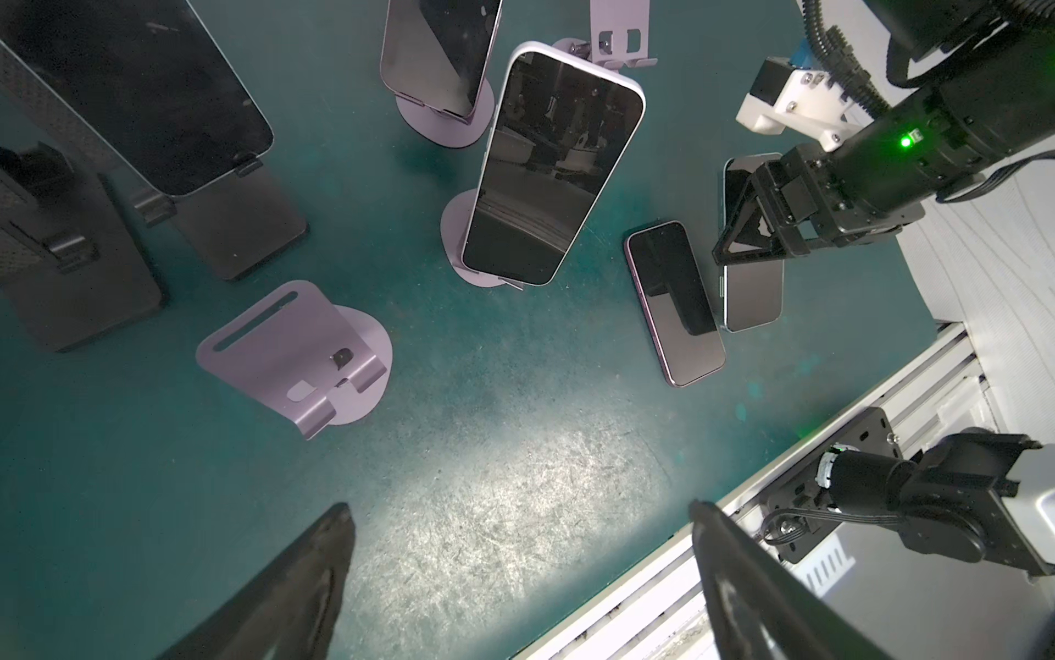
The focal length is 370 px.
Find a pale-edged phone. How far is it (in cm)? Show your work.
Pixel: (437, 44)
Edges: (382, 46), (487, 62)
Apparent size = √((487 − 382)² + (62 − 46)²) = 106 px
Real size ≈ 7.3 cm
Distance from the camera = focal length × real size / apparent size = 370 × 7.3 / 106 = 25.5 cm
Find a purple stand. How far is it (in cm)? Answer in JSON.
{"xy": [452, 133], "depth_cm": 32.9}
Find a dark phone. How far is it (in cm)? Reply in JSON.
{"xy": [129, 58], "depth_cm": 17.6}
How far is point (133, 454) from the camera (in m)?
0.243
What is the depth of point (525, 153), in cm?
20.3
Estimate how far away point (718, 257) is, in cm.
33.0
